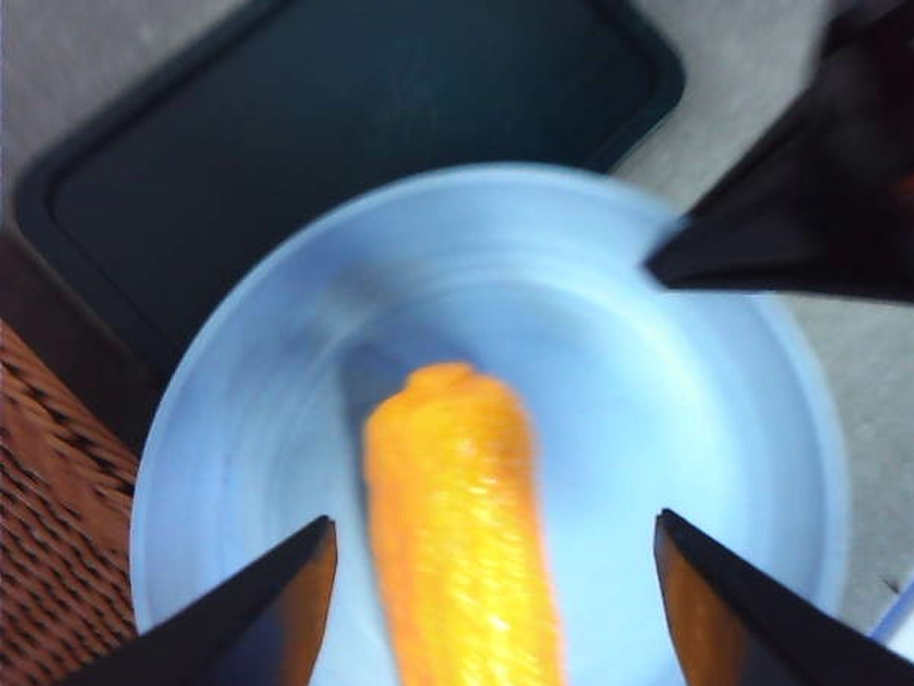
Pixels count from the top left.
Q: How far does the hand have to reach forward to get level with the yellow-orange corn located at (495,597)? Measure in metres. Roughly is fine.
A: 0.06 metres
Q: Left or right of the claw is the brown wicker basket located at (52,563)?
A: Left
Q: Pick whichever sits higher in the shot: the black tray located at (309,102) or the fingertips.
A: The black tray located at (309,102)
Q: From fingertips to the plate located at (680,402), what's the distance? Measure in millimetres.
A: 184 millimetres
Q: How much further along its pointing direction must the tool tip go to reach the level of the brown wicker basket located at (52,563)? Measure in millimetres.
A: 113 millimetres
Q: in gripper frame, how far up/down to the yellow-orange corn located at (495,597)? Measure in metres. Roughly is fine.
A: Down: 0.07 metres
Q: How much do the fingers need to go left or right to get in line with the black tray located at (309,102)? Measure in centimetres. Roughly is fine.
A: Left: 9 centimetres
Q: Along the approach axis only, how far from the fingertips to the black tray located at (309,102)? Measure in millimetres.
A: 232 millimetres
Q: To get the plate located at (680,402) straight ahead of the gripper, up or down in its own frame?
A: Down
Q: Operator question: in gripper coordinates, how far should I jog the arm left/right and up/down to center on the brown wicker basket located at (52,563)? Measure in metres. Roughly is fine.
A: Left: 0.17 metres; down: 0.09 metres
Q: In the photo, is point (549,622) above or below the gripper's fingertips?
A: Below
